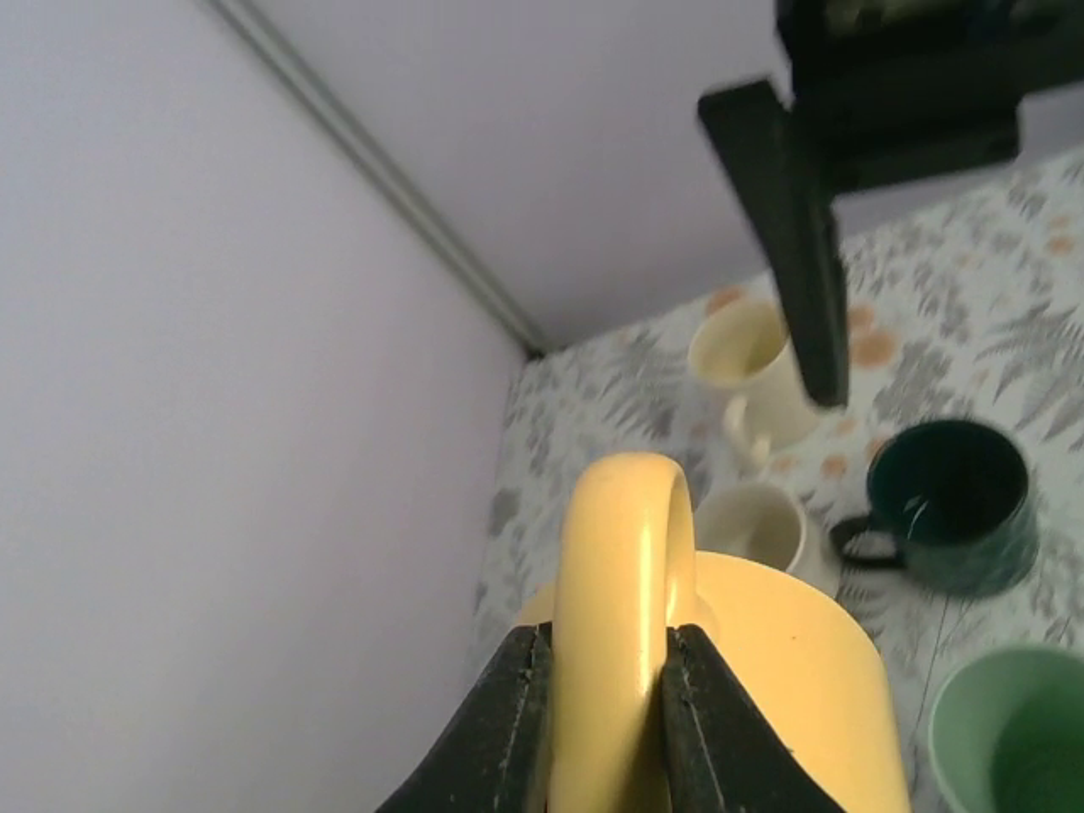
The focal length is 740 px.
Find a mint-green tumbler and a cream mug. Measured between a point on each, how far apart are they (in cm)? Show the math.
Mint-green tumbler: at (1045, 732), depth ≈ 35.5 cm
Cream mug: at (741, 351), depth ≈ 65.6 cm
Gap across the image ≈ 22.6 cm
Depth gap = 65.6 − 35.5 = 30.1 cm
Straight-line distance = √(gap across the image² + depth gap²) = √(22.6² + 30.1²) = 37.6 cm
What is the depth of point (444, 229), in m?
0.791
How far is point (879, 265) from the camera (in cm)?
67.1
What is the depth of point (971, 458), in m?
0.466
